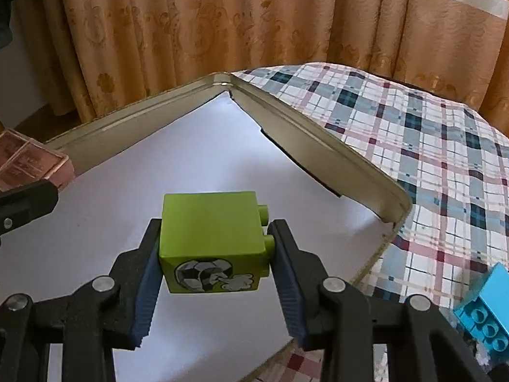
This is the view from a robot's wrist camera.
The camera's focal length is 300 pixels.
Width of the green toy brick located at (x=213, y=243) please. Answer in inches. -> Something like 1.6 inches.
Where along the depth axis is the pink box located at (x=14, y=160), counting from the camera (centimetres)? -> Roughly 15.0 centimetres.
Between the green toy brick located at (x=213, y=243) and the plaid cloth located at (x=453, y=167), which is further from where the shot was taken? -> My answer is the plaid cloth.
